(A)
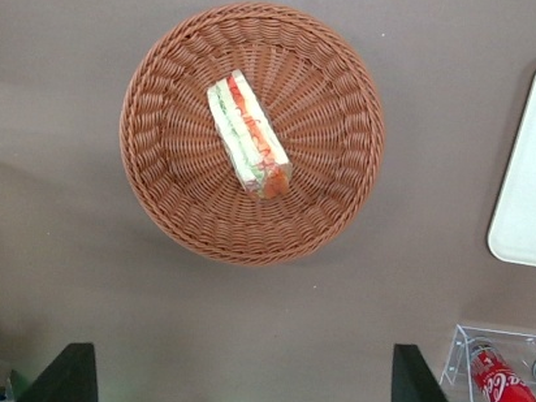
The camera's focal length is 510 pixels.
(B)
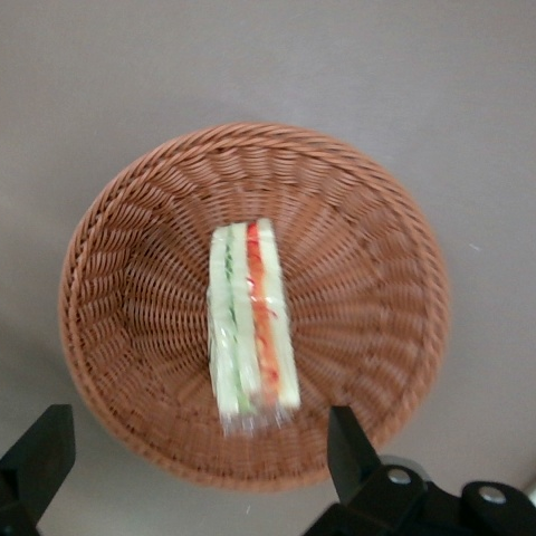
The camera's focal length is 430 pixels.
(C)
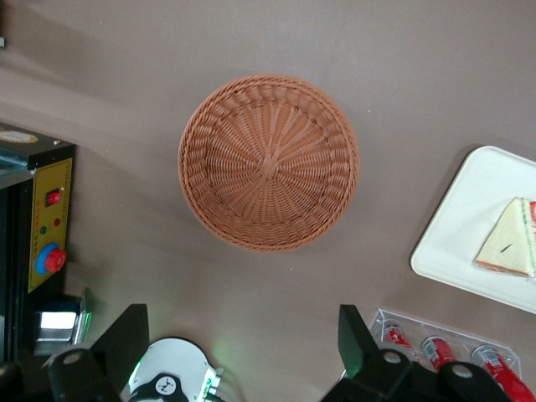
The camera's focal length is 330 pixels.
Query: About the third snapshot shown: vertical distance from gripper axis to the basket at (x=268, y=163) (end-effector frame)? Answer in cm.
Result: Up by 5.6 cm.
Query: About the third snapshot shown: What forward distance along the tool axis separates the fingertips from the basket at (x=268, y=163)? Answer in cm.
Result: 41.8 cm.
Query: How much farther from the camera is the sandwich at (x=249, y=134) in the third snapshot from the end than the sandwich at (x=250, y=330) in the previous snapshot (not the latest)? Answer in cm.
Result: 23.6 cm.
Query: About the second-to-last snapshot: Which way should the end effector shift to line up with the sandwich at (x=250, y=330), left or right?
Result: Right.
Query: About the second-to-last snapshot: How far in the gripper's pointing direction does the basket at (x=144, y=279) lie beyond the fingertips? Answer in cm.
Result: 20.9 cm.
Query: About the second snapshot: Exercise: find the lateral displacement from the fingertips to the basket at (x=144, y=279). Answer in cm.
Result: Left by 6.4 cm.
